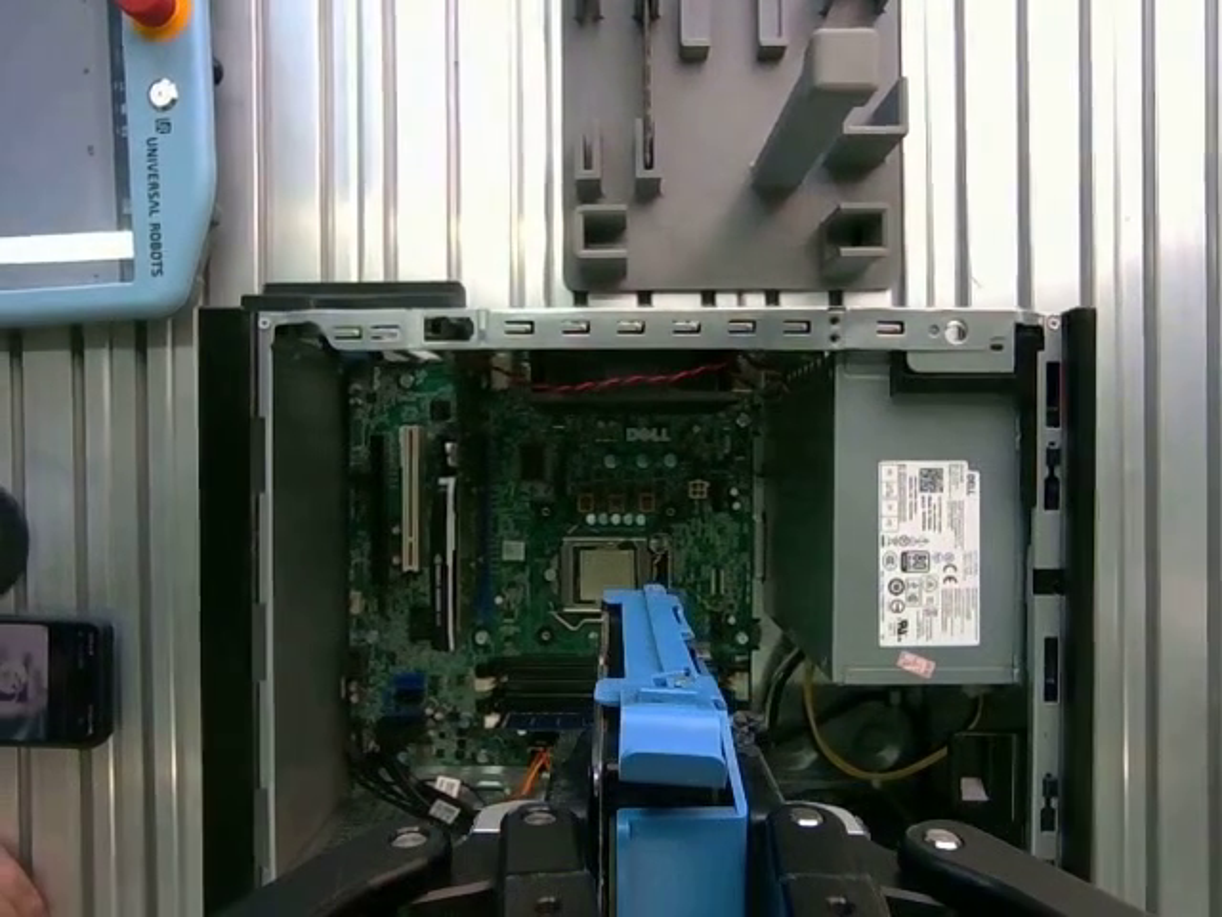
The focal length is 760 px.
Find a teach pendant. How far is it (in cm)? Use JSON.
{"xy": [96, 172], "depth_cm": 44.0}
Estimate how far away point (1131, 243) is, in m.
0.468
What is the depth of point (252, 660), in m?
0.303
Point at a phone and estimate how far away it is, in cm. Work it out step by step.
Pixel: (48, 677)
Opposite edges: (57, 619), (57, 746)
Size in the image = 746 - 619 = 127 px
Real size: about 7.8 cm
Distance = focal length * real size / size in the image = 760 * 7.8 / 127 = 46.7 cm
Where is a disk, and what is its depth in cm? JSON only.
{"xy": [663, 726], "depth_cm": 12.5}
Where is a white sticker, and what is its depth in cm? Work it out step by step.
Pixel: (898, 545)
Opposite edges: (929, 463), (929, 646)
Size in the image = 646 - 463 = 183 px
Real size: about 7.6 cm
Distance = focal length * real size / size in the image = 760 * 7.6 / 183 = 31.6 cm
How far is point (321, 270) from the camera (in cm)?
46.9
